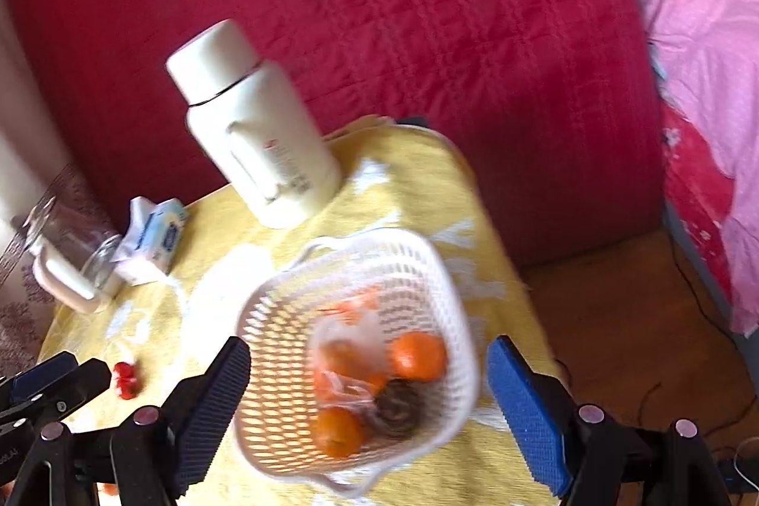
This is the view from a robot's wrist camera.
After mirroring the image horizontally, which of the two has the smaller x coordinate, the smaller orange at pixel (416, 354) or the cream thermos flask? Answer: The smaller orange.
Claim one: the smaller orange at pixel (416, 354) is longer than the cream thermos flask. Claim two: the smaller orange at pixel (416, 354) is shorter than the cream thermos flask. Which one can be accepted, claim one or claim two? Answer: Claim two.
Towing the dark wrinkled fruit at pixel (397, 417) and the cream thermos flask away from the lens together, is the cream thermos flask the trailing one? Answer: No.
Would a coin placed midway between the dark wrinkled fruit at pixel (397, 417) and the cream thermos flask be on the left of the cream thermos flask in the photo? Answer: No.
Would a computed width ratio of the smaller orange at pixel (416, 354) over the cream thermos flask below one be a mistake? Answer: No.
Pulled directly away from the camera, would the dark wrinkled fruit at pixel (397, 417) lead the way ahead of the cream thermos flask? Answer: No.
